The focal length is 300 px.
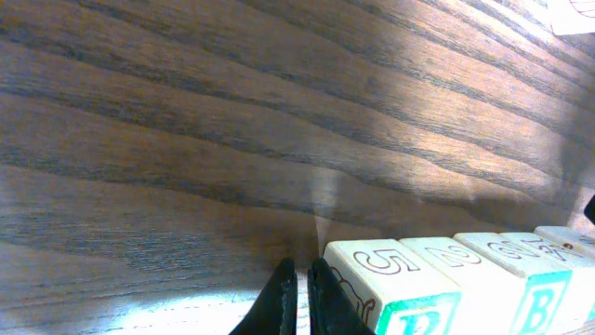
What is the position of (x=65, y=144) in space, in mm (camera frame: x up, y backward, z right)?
(5, -63, -49)

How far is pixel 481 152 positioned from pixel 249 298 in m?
0.10

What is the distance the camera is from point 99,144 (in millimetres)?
65

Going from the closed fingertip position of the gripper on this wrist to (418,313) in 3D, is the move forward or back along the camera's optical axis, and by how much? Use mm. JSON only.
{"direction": "back", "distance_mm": 18}

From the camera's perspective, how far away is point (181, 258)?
81 mm

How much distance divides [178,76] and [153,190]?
0.090ft

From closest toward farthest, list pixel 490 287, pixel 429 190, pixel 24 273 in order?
1. pixel 24 273
2. pixel 490 287
3. pixel 429 190

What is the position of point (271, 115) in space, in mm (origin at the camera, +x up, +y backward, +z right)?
(14, -79, -7)

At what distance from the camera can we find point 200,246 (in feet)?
0.27

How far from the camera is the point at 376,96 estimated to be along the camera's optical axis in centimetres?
9.1

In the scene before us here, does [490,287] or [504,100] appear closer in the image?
[490,287]

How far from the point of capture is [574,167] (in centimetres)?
14.9

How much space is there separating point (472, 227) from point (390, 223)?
47 mm

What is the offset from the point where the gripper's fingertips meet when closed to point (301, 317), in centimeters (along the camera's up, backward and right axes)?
(-1.7, -0.7, 0.2)

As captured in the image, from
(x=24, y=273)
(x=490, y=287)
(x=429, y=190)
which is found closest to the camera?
(x=24, y=273)

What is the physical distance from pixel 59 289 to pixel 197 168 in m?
0.04

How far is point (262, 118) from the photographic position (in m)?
0.08

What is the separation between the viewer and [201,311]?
0.09 meters

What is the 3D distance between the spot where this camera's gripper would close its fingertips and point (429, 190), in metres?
0.06

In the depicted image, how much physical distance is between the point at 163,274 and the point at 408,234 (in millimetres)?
85

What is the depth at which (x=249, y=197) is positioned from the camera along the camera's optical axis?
3.28 inches

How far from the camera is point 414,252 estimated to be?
10.3cm

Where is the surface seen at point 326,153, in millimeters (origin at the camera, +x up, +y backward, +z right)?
(4, -89, 8)

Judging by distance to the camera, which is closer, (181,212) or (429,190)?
(181,212)

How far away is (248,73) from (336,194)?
0.146 feet

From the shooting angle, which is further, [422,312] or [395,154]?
[395,154]

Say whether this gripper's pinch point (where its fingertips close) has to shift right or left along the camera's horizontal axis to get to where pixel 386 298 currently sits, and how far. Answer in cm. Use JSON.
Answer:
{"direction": "right", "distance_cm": 2.2}
